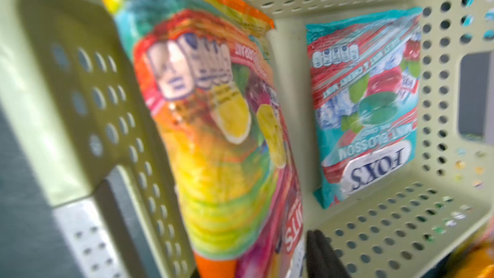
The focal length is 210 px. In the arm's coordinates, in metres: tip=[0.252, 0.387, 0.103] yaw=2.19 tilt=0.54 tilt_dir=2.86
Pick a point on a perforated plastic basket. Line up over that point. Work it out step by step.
Perforated plastic basket: at (56, 66)
Going straight down, the gripper lands at: (229, 186)
Error right in the picture ≈ -0.069 m
Error up in the picture ≈ 0.071 m
Picture right, in the arm's axes = (cos(yaw), sin(yaw)) = (cos(2.19), sin(2.19)) = (-0.580, 0.814)
Picture up, in the arm's axes = (-sin(yaw), cos(yaw)) = (-0.814, -0.580)
Move = error right × picture right + error up × picture up = -0.069 × (-0.580, 0.814) + 0.071 × (-0.814, -0.580) = (-0.018, -0.097) m
Goal = tip + move = (0.252, 0.387) + (-0.018, -0.097) = (0.234, 0.290) m
Length of the move = √((-0.018)² + (-0.097)²) = 0.099 m
Lined up already (within 0.02 m)? 0.099 ≥ 0.02, so no
